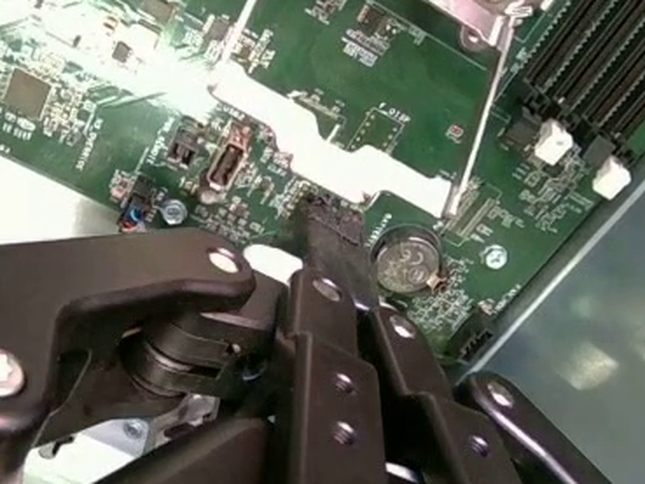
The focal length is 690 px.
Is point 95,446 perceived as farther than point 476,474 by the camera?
Yes

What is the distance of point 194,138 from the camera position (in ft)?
0.66

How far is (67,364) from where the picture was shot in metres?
0.09

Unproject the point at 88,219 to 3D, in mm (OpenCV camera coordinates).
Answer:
(-76, -7, 221)

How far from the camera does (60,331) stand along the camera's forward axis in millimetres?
81

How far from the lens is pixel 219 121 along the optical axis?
198mm

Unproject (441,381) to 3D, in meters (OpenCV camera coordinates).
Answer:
(0.020, 0.023, 0.115)

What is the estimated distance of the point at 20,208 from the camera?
22.2 cm

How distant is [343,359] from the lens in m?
0.10

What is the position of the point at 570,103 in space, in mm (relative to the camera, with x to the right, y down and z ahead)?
(67, -37, 195)

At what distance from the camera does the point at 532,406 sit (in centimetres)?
12.3

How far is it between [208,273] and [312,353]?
23 mm

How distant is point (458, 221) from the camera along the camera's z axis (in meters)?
0.22

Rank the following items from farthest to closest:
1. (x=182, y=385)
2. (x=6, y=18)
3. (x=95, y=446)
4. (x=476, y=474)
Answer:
(x=6, y=18), (x=95, y=446), (x=182, y=385), (x=476, y=474)

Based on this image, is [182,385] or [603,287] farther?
[603,287]

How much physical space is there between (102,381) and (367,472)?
46 millimetres

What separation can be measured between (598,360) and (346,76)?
102 millimetres

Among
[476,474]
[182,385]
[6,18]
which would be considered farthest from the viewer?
[6,18]

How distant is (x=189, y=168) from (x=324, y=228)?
67 millimetres

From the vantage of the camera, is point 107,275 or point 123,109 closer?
point 107,275

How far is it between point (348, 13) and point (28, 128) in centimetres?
9.6

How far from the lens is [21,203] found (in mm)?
222

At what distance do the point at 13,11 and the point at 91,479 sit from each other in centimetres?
12.3
